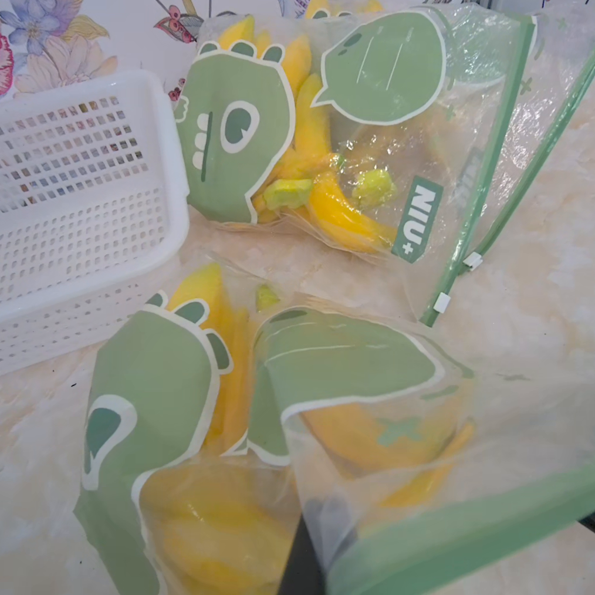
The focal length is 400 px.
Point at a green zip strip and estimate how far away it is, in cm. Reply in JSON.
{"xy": [514, 77], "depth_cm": 33.5}
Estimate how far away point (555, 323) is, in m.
0.331
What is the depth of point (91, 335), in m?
0.329
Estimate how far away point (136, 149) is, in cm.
44.1
